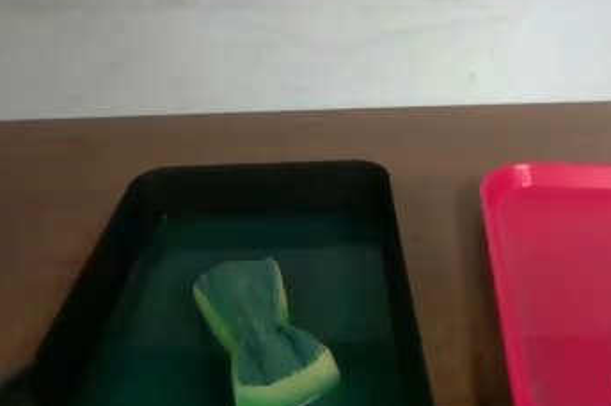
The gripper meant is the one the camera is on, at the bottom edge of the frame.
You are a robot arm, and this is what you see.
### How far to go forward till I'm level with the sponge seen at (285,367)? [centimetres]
14.6 cm.

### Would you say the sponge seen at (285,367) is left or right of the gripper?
Left.

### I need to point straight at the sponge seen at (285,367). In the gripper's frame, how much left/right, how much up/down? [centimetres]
Left: 2.6 cm; down: 13.5 cm.

